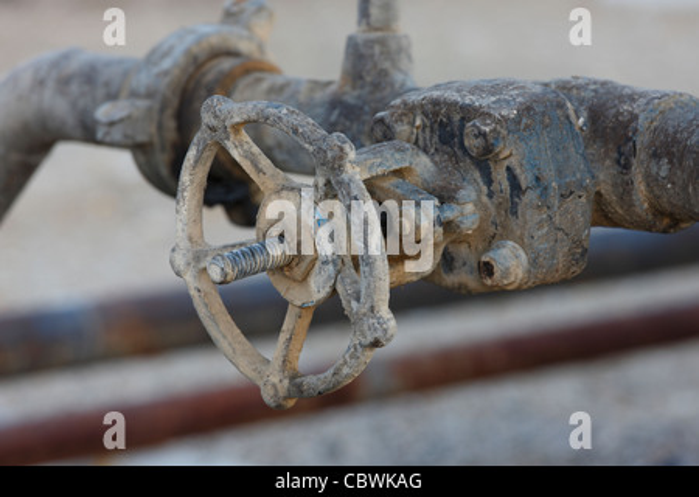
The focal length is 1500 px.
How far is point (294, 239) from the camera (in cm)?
96.5
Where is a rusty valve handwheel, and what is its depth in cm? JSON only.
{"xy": [274, 252], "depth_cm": 96.3}
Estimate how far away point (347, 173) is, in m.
0.904
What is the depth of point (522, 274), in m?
0.985
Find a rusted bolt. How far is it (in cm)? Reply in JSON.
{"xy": [249, 261], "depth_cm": 95.6}
